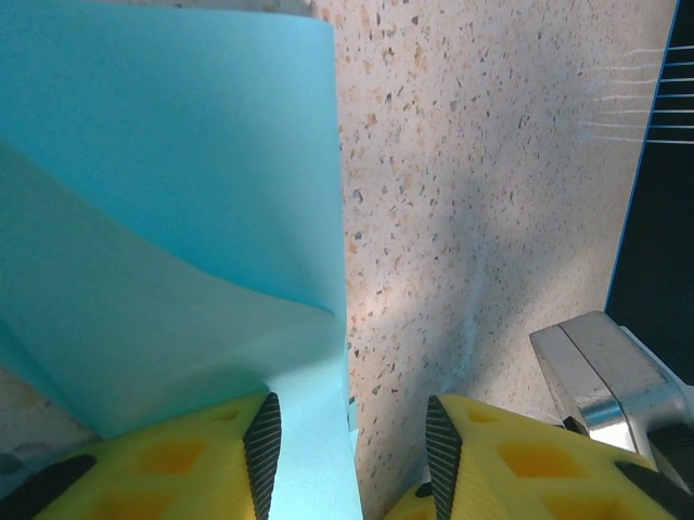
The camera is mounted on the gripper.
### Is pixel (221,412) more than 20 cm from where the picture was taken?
No

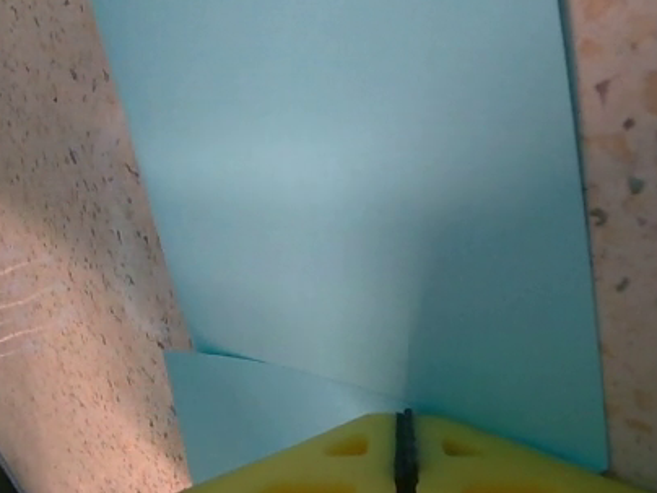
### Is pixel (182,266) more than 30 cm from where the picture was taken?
No

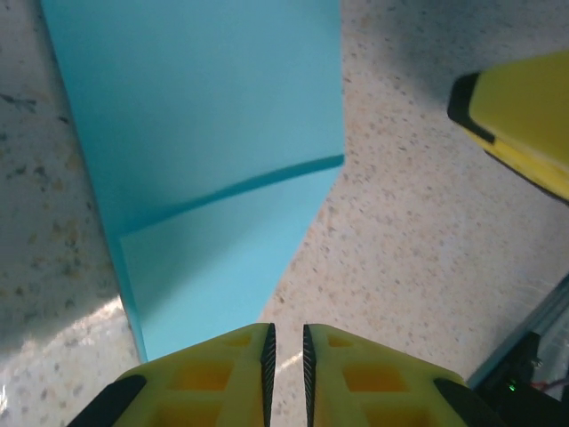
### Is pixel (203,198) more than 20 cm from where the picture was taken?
No

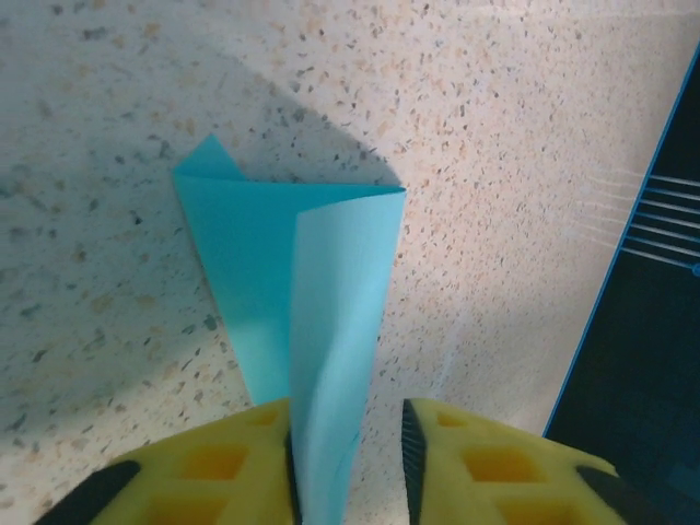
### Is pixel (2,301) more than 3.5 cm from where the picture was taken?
Yes

